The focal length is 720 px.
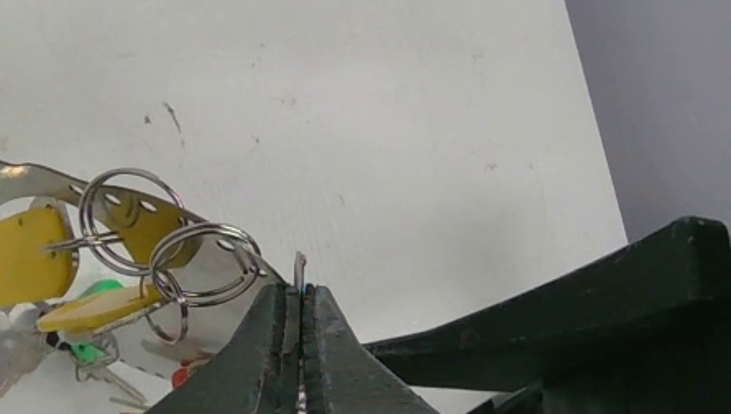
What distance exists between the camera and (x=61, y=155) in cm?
34.7

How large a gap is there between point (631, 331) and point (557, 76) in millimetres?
592

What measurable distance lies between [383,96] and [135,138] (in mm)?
210

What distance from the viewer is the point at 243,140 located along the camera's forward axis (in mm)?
431

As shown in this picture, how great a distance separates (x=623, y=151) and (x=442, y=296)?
35.3cm

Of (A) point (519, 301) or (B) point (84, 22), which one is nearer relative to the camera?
(A) point (519, 301)

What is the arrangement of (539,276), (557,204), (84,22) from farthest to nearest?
(557,204) > (539,276) > (84,22)

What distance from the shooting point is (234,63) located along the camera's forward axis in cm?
43.8

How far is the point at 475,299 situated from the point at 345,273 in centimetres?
13.2

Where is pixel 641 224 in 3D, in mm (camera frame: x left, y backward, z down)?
(-290, -779, 18)

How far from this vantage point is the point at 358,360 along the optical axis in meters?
0.10

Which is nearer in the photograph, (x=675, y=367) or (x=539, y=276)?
(x=675, y=367)

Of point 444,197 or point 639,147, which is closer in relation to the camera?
point 444,197

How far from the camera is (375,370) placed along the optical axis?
97mm

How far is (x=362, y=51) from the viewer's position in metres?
0.52

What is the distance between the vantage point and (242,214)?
1.374 ft

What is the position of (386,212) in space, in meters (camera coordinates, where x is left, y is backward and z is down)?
(-0.014, -0.506, 0.004)

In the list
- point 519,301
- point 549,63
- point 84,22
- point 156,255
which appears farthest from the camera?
point 549,63

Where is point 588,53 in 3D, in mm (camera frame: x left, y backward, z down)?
(-235, -776, -163)

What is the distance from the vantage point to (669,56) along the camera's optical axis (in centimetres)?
73.0

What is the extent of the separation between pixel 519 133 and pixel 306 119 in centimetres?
25.4

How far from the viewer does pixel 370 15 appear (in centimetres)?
54.2

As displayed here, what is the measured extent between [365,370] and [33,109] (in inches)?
11.97
